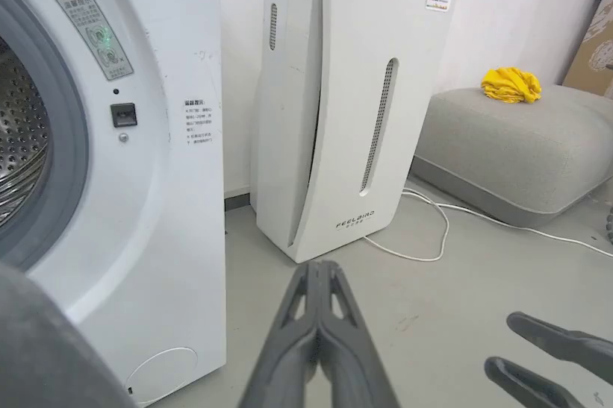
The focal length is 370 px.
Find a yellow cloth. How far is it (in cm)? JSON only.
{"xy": [510, 85], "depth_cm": 124.5}
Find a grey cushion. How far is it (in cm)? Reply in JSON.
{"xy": [523, 156], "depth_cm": 113.6}
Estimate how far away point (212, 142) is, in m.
0.405
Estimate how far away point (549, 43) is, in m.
1.793
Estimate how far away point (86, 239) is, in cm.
39.4
